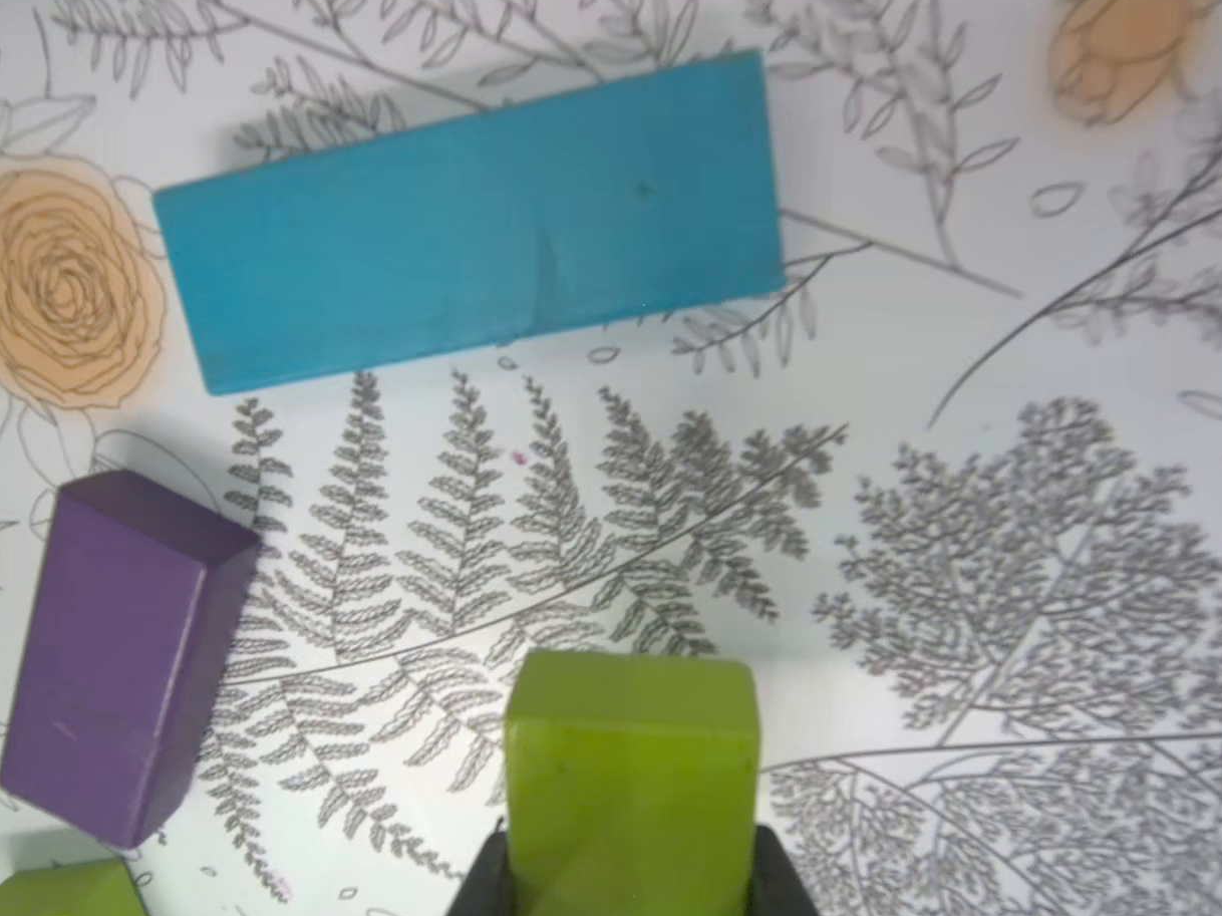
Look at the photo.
max dimension of the purple block seen at [150, 566]: 0.06 metres
